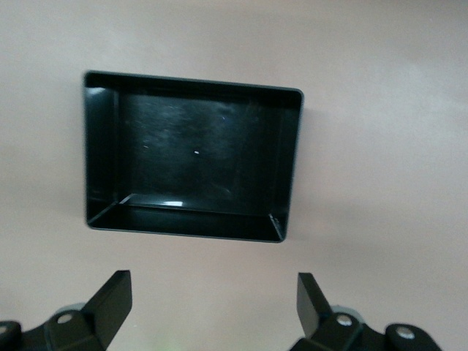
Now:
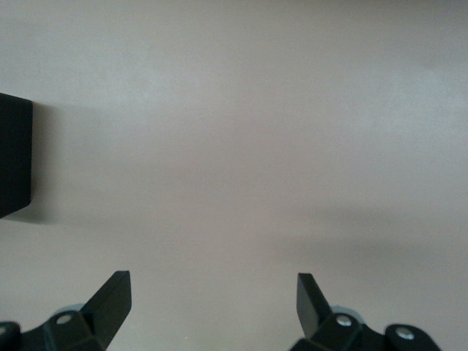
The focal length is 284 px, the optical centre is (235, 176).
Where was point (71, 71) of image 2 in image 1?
[16, 21]
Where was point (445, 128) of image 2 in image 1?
[423, 127]
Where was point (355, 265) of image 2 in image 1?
[318, 262]
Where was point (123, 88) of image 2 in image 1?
[79, 50]
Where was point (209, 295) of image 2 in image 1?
[163, 284]
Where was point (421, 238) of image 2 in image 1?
[387, 238]
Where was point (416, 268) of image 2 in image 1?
[379, 268]
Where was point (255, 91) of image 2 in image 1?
[228, 68]
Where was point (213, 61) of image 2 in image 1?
[183, 29]
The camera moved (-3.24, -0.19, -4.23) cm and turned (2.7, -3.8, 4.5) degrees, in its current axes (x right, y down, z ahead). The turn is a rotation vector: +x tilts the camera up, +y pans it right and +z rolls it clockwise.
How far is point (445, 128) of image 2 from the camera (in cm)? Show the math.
In image 1: (423, 127)
Lens distortion: small
Without the rotation = (423, 127) rotated by (-2.7, 3.8, -4.5) degrees = (445, 123)
Disparity in y = 123 - 128 = -5 px, too small to triangulate
Depth by eye ≈ 54.4 cm
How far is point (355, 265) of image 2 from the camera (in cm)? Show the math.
In image 1: (318, 262)
Lens distortion: small
Without the rotation = (318, 262) rotated by (-2.7, 3.8, -4.5) degrees = (348, 271)
Disparity in x = 348 - 355 = -7 px, too small to triangulate
Depth by eye ≈ 59.1 cm
